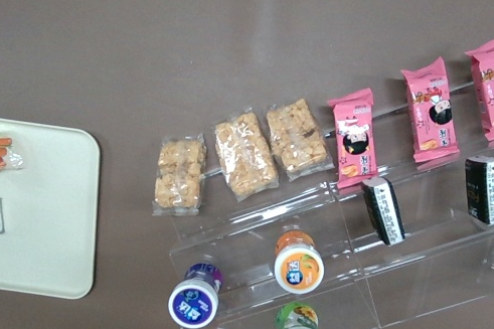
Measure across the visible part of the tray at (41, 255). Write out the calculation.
Physical size ≈ 26.7 cm
Edge pixels: (13, 290), (22, 122)
Size in the image = √((22 - 13)² + (290 - 122)²) = 168 px
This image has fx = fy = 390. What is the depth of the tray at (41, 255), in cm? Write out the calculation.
Distance = focal length · physical size / size in the image = 390 · 26.7 / 168 = 62.0 cm
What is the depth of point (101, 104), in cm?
56.3
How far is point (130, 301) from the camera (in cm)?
62.1
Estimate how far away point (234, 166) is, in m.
0.542
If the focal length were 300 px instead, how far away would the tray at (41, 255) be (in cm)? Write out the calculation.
Distance = focal length · physical size / size in the image = 300 · 26.7 / 168 = 47.7 cm
